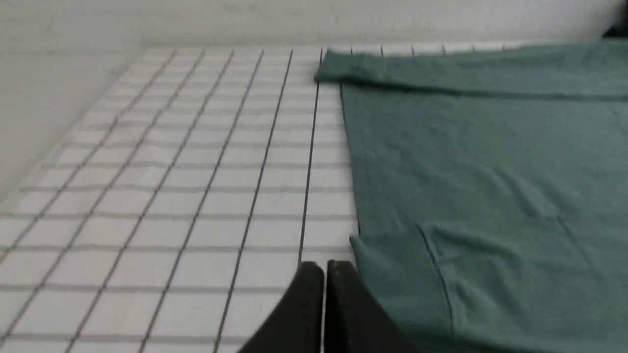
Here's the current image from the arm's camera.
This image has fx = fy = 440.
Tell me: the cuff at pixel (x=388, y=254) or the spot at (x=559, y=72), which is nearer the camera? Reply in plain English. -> Weighing the cuff at pixel (x=388, y=254) against the spot at (x=559, y=72) for camera distance, the nearer is the cuff at pixel (x=388, y=254).
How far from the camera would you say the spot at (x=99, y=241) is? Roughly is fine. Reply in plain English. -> By my estimate, the spot at (x=99, y=241) is 37 cm from the camera.
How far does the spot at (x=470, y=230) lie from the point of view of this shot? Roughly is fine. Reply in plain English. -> The distance from the camera to the spot at (x=470, y=230) is 37 cm.
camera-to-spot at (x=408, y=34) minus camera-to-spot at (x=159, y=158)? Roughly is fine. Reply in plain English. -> Compared with the spot at (x=159, y=158), the spot at (x=408, y=34) is farther from the lens by 27 cm.
